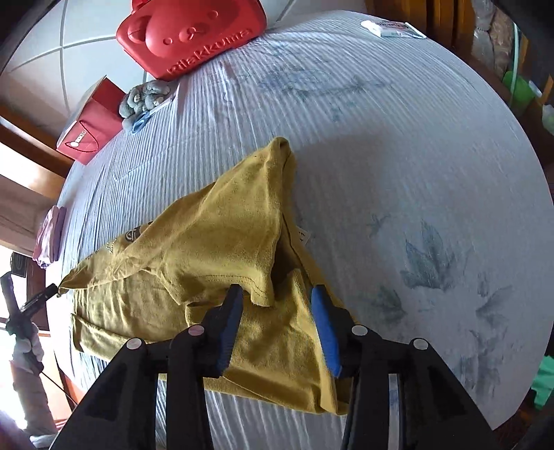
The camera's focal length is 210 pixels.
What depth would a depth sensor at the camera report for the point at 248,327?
164 mm
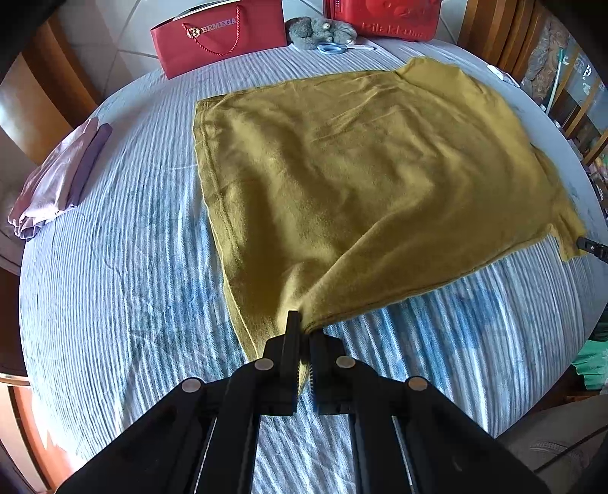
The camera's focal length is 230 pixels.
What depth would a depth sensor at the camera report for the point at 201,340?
184 mm
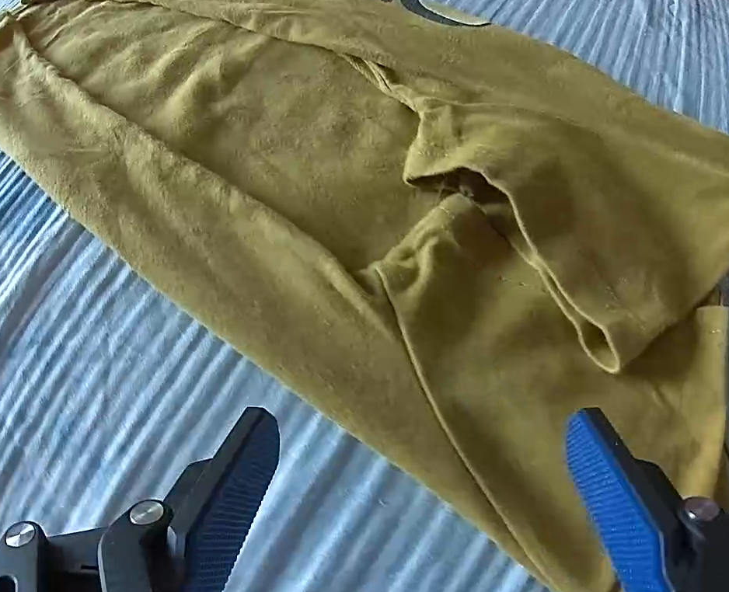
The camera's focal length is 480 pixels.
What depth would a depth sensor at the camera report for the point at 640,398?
149 mm
